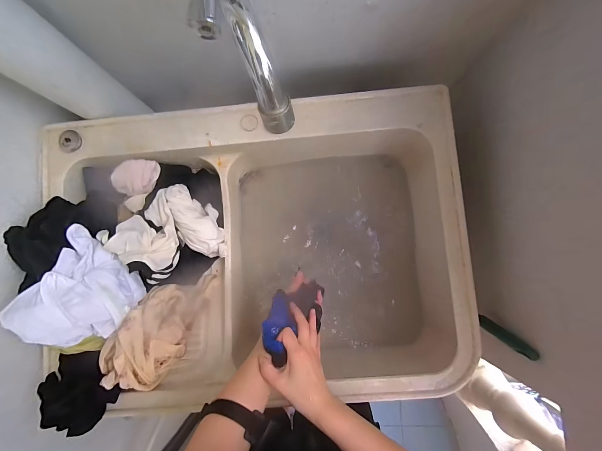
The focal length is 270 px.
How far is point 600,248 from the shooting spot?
1.204 feet

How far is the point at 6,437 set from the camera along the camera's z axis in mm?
494

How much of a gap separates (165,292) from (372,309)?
1.546ft

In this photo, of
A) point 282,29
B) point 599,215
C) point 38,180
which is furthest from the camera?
point 38,180

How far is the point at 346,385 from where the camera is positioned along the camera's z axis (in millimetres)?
522

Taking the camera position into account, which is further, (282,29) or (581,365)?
(282,29)

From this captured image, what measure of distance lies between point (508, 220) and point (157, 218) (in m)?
0.694

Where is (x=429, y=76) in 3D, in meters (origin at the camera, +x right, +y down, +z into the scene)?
(0.294, -0.340, 0.626)

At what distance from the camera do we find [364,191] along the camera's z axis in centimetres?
75.3

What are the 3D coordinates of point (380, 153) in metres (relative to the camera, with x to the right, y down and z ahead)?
(0.205, -0.187, 0.712)

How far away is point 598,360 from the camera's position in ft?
1.239

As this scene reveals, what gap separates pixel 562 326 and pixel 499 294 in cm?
12.3

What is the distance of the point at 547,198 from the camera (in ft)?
1.455

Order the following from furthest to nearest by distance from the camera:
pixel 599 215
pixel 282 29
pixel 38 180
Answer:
1. pixel 38 180
2. pixel 282 29
3. pixel 599 215

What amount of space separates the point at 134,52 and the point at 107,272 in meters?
0.427

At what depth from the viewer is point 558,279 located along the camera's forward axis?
431 millimetres

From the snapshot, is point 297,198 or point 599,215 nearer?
point 599,215

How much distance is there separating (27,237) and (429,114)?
782 millimetres

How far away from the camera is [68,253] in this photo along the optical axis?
497 mm

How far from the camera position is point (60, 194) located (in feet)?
1.837

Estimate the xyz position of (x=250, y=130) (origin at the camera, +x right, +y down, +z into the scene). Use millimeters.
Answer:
(-104, -195, 563)

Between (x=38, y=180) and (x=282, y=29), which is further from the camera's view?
(x=38, y=180)

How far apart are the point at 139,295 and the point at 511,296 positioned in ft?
2.375
